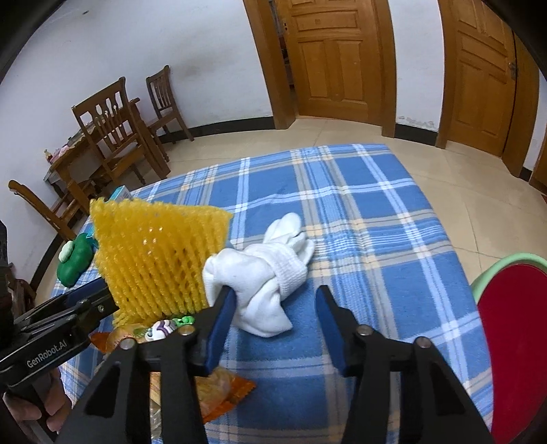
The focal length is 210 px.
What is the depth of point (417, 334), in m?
0.101
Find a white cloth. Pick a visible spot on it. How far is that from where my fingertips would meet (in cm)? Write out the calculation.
Where the fingertips would meet: pixel (275, 295), depth: about 12.9 cm
White cloth: pixel (263, 273), depth: about 11.7 cm
Ahead = object depth - fingertip depth = 11.7 - 12.9 = -1.2 cm
Right of the fingertips: about -0.7 cm
Down from the fingertips: about -1.6 cm
Straight-line distance = sqrt(ahead^2 + right^2 + down^2) = sqrt((-1.2)^2 + (-0.7)^2 + (-1.6)^2) = 2.1 cm
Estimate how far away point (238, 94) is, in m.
1.482
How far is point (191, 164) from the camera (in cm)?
159.5
